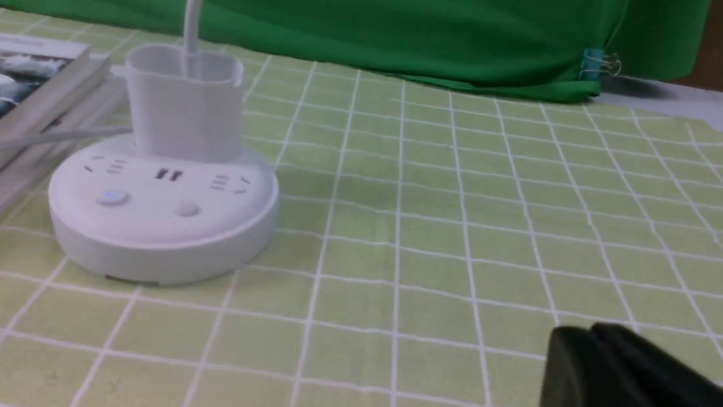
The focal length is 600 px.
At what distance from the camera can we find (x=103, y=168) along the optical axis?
368 mm

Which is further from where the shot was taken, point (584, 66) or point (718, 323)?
point (584, 66)

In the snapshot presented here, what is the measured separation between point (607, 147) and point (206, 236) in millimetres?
401

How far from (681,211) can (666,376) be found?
44.8 cm

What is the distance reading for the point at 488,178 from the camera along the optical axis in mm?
486

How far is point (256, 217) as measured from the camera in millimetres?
357

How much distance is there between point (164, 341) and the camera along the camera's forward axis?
0.304m

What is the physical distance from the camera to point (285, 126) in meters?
0.510

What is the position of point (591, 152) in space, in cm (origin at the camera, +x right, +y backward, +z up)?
(21.2, -55.2, 4.7)

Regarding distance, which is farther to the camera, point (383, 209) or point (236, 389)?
point (383, 209)

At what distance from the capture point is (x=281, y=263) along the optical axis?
0.365m

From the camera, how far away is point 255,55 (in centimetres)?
63.1

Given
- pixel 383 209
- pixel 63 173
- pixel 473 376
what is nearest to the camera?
pixel 473 376

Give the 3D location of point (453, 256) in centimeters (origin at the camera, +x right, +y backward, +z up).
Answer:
(6.1, -39.5, -3.5)

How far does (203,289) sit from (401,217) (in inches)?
5.90

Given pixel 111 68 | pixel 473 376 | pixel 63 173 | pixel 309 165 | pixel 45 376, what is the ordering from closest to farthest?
pixel 45 376 < pixel 473 376 < pixel 63 173 < pixel 309 165 < pixel 111 68

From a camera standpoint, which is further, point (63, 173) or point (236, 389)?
point (63, 173)

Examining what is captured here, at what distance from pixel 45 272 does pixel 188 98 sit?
0.416 ft

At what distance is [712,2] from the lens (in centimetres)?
68.4

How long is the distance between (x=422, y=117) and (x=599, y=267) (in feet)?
0.744

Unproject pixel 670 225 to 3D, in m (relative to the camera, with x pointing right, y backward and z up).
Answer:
(0.240, -0.464, -0.017)

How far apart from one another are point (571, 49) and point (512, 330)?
0.396m

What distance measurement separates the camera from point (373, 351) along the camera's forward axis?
12.49 inches
